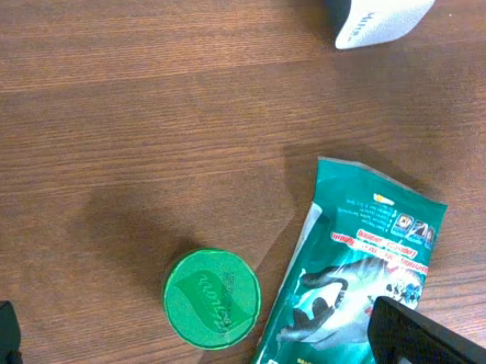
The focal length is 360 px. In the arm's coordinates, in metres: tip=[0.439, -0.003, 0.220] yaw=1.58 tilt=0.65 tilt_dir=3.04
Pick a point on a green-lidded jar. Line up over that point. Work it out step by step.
Green-lidded jar: at (211, 286)
Spot straight below the gripper: (175, 285)
Offset right in the picture ~ 0.024 m
Offset up in the picture ~ 0.000 m
Picture right, in the arm's axes = (cos(yaw), sin(yaw)) = (cos(1.58), sin(1.58)) = (-0.009, 1.000)
Picture up, in the arm's axes = (-sin(yaw), cos(yaw)) = (-1.000, -0.009)
Move = offset right * picture right + offset up * picture up = 0.024 * (-0.009, 1.000) + 0.000 * (-1.000, -0.009) = (0.000, 0.024) m
New position = tip + move = (0.439, -0.003) + (0.000, 0.024) = (0.439, 0.021) m
Length of the move = sqrt(0.000**2 + 0.024**2) = 0.024 m
Lined up to begin with (within 0.02 m)? 0.024 >= 0.02, so no
